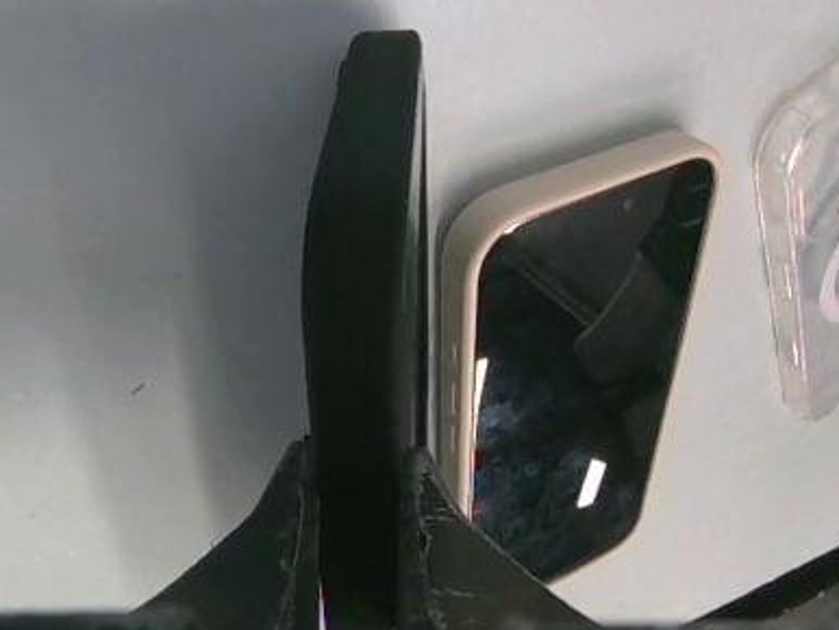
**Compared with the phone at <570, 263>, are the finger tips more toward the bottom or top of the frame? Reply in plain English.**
The finger tips are closer to the bottom edge than the phone at <570, 263>.

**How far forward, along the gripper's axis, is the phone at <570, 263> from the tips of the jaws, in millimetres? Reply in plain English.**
Only counting the approach direction, the phone at <570, 263> is forward of the fingertip plane by 58 mm.

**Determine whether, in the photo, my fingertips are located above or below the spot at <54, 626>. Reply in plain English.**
The fingertips appear above the spot at <54, 626> in the photo.

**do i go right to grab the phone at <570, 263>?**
yes

